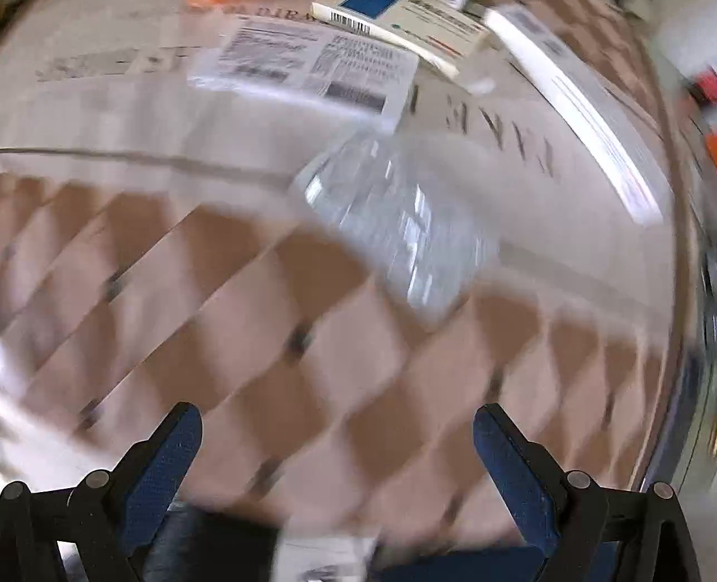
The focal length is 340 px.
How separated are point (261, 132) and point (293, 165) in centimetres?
2.9

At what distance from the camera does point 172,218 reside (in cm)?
16.9

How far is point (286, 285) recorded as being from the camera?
0.176m

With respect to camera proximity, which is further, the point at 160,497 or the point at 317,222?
the point at 317,222

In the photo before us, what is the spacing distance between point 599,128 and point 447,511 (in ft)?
1.030

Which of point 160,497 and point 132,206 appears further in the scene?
point 132,206

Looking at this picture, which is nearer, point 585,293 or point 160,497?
point 160,497

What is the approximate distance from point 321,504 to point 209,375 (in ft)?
0.329

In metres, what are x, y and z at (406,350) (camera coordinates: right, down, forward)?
(0.026, 0.032, 0.182)

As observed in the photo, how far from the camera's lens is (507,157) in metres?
0.196

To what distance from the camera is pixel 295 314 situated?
0.175 metres

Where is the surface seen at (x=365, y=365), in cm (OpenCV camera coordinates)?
(0.4, 3.9, 17.9)

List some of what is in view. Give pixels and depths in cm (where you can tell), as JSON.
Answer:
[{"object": "printed white sheet", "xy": [305, 63], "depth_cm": 18.2}, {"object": "long white box", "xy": [585, 109], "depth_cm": 20.7}, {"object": "crumpled clear plastic pack", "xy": [400, 221]}]

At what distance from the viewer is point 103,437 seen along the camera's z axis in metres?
0.157

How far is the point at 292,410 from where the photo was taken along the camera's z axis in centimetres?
17.3

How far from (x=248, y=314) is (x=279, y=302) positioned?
1.7 cm

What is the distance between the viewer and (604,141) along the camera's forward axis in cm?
21.2

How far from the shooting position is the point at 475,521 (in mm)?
183
